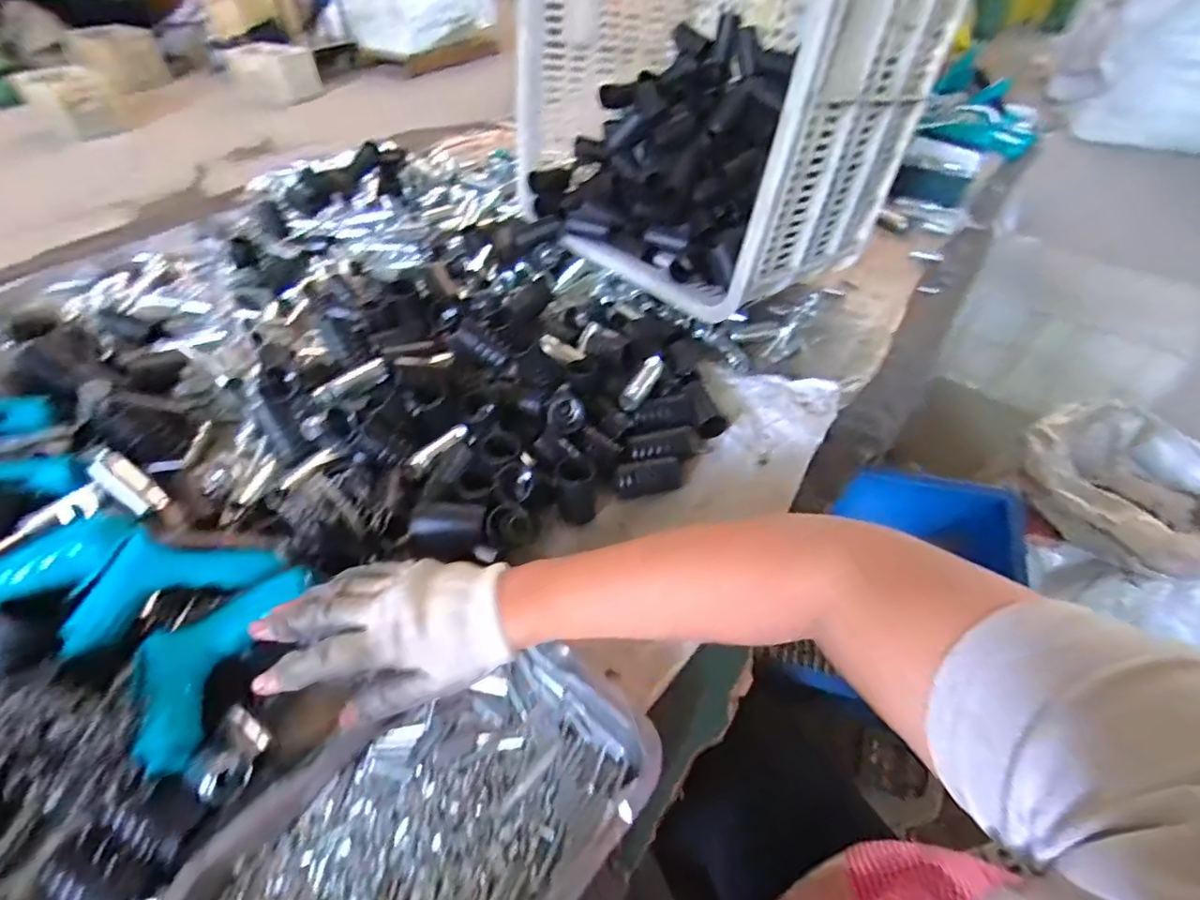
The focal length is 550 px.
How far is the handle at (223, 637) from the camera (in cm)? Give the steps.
Endpoints: (292, 566), (152, 776)
Physical size ≈ 17.4 cm
Size in the image = √((292 - 152)² + (776 - 566)²) = 252 px
Distance = focal length × physical size / size in the image = 550 × 17.4 / 252 = 38.0 cm
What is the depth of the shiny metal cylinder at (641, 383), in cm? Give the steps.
Endpoints: (661, 357), (622, 409)
Physical size ≈ 7.0 cm
Size in the image = √((661 - 622)² + (409 - 357)²) = 65 px
Distance = focal length × physical size / size in the image = 550 × 7.0 / 65 = 59.2 cm
